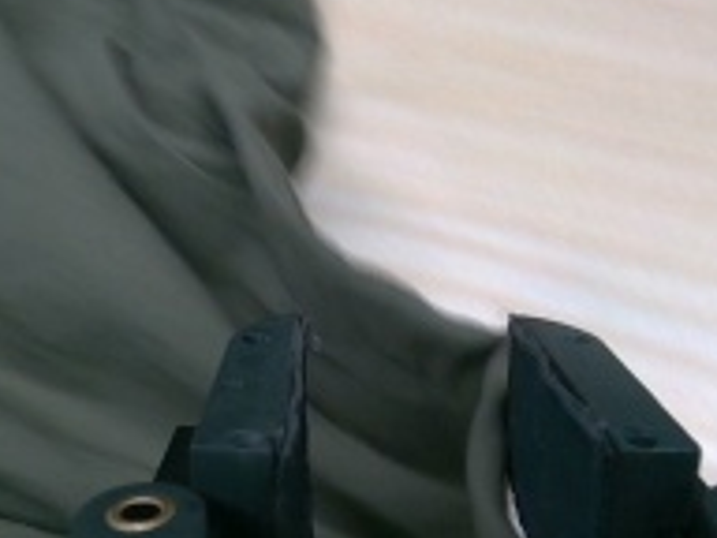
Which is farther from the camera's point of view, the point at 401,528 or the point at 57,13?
the point at 57,13

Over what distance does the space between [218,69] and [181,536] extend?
0.559 ft

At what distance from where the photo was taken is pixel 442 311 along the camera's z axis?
0.544 feet

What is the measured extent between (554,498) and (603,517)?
0.011 meters

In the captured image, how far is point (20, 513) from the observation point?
14.3 cm

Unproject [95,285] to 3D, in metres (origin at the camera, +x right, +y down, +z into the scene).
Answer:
(-0.056, 0.004, 0.172)

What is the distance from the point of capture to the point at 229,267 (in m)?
0.177

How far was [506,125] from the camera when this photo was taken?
0.204m

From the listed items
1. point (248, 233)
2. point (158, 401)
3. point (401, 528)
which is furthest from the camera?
point (248, 233)

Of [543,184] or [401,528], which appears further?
[543,184]

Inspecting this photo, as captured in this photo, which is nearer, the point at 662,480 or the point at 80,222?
the point at 662,480

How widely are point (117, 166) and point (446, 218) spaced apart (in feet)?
0.262

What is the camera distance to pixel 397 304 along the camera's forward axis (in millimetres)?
163

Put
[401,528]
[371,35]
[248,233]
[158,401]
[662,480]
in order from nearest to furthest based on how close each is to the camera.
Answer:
[662,480], [401,528], [158,401], [248,233], [371,35]

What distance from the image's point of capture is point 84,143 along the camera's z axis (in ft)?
0.658

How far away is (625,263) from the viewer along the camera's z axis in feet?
0.577

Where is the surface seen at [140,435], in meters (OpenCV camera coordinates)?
(-0.043, 0.032, 0.155)

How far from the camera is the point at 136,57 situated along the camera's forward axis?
0.222 metres

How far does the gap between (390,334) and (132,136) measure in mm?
88

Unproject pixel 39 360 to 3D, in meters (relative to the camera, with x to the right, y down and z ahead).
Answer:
(-0.066, 0.019, 0.166)

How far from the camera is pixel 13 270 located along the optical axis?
177 mm

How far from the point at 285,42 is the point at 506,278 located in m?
0.095

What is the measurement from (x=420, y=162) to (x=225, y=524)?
0.447ft
